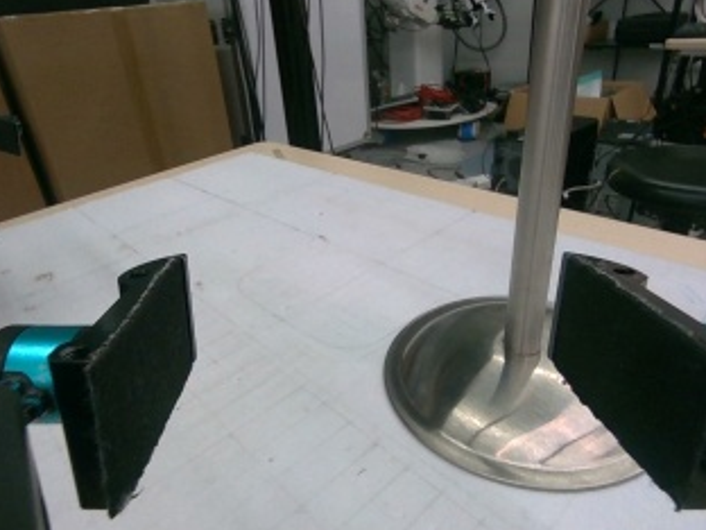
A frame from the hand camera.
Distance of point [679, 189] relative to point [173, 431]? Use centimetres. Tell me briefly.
Measured in 3D, the distance from point [173, 431] to point [679, 189] is 107.6 cm.
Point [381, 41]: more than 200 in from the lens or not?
No
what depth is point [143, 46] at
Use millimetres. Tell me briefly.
Seen from the camera, point [143, 46] lies at a depth of 1826 mm.
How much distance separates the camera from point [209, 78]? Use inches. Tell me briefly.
The z-distance from the camera to point [209, 78] is 80.4 in.
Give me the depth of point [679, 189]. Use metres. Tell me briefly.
Point [679, 189] has a depth from the camera of 1.003 m.
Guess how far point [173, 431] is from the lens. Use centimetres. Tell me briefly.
Point [173, 431] has a depth from the camera of 25.6 cm.
